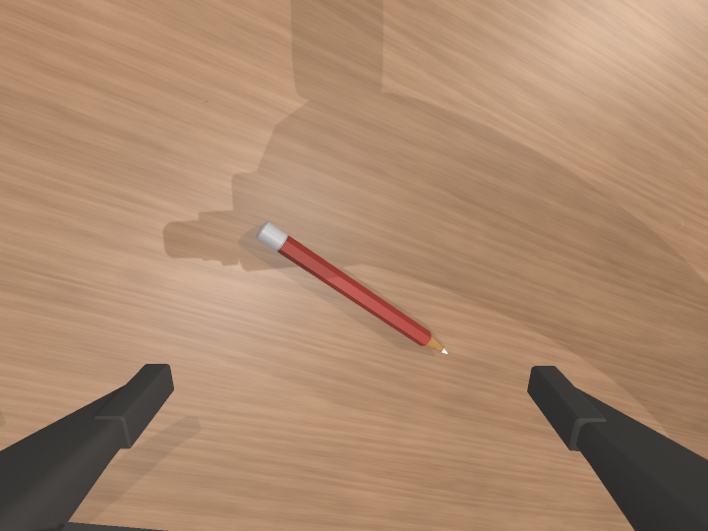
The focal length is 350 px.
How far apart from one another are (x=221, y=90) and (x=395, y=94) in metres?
0.085

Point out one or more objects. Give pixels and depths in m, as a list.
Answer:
- pencil [345,285]: 0.186 m

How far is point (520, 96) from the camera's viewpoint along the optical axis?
0.644 feet

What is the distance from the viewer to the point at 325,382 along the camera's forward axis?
20.6 centimetres

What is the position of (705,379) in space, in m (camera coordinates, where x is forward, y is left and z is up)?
(0.275, -0.275, -0.089)

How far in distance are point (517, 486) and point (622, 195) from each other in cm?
21.3

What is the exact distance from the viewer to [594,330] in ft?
0.792

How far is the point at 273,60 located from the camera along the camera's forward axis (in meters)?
0.166

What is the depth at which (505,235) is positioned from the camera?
212 millimetres

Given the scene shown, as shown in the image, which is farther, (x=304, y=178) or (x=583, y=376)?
(x=583, y=376)

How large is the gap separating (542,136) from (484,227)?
62 mm

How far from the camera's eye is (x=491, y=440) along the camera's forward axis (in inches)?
9.49

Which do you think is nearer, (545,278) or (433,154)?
(433,154)

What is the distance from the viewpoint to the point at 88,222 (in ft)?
0.536

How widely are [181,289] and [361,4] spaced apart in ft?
0.542

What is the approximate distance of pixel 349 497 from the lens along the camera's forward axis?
0.225m

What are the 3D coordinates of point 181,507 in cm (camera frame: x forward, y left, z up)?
(20.2, 9.9, -13.9)
